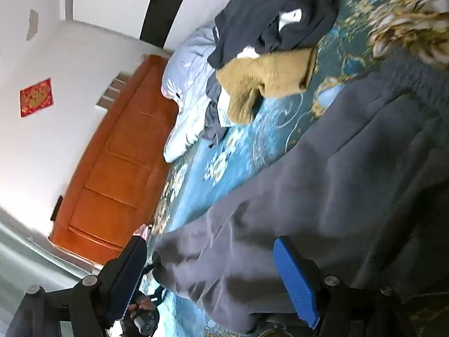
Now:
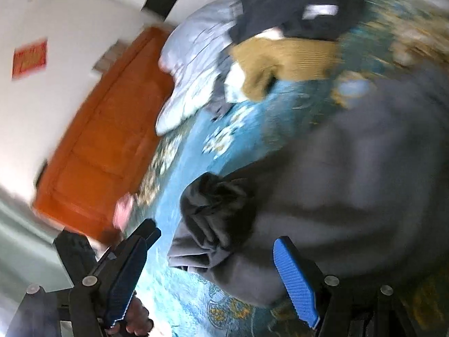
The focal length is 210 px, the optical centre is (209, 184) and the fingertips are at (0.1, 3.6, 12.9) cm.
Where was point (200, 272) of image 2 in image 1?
[194, 300]
